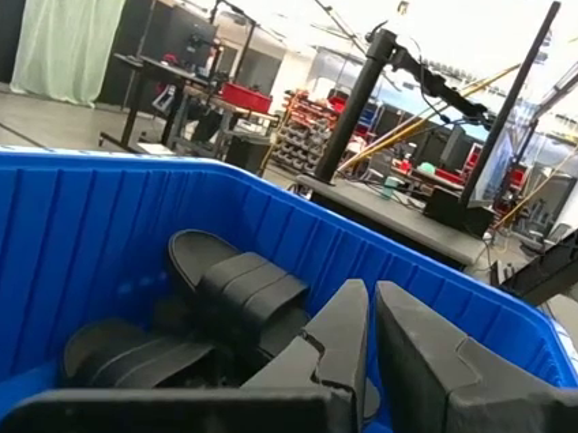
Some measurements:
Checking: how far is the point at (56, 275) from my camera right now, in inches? About 15.0in
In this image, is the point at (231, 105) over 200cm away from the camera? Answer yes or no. Yes
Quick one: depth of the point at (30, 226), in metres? About 0.342m
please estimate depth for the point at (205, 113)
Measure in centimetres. About 353.5cm
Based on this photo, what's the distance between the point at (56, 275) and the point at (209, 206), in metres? About 0.189m
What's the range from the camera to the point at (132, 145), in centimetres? About 354.5cm
